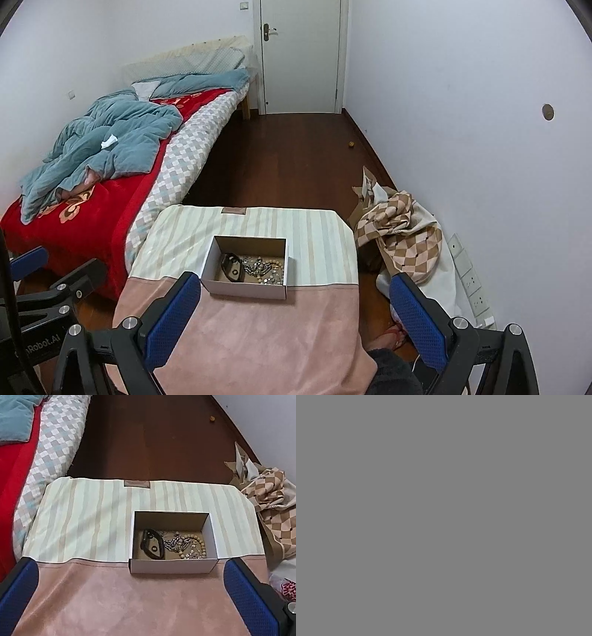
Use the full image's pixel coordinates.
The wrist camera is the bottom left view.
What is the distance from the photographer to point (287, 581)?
78.3 cm

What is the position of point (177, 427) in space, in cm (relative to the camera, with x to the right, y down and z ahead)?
(24.2, -69.0, 170.5)

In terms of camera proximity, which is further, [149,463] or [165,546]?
[149,463]

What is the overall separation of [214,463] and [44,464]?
3.688 ft

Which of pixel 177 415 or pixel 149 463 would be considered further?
pixel 177 415

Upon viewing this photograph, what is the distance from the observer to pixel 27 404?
72.7cm

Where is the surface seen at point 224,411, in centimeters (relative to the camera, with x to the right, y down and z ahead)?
(69.0, -89.4, 179.1)

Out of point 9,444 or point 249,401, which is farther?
point 249,401

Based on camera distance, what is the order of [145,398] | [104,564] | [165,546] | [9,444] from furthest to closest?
[145,398]
[9,444]
[165,546]
[104,564]

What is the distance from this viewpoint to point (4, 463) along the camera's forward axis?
59.3cm

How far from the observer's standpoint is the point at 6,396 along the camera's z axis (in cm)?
70.3

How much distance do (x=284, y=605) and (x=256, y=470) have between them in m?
1.179

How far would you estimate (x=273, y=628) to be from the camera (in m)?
0.069

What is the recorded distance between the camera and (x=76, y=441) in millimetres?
811

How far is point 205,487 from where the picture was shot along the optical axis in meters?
0.661

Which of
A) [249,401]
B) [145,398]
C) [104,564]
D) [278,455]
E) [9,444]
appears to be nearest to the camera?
[104,564]

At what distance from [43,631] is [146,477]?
106.7 centimetres

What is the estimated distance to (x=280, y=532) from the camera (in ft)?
2.847

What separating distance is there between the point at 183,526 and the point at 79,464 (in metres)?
1.017

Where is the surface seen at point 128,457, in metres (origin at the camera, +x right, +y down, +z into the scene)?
(-0.123, -0.370, 1.430)

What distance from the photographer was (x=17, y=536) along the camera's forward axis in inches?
19.90

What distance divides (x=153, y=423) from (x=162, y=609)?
61.78 inches

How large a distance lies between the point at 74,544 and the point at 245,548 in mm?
416
